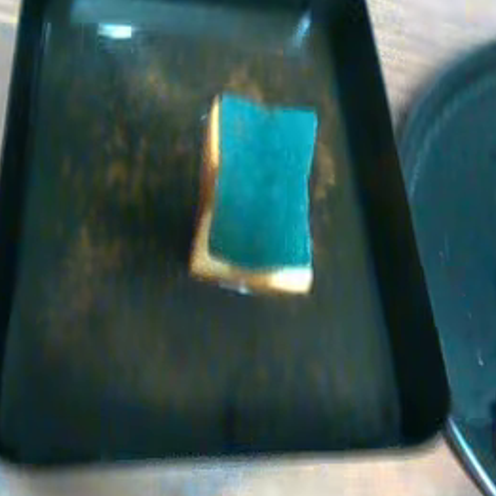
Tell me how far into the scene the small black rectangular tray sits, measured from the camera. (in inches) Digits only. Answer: 10.3
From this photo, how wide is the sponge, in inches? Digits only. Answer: 1.9
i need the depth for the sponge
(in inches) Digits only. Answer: 10.9
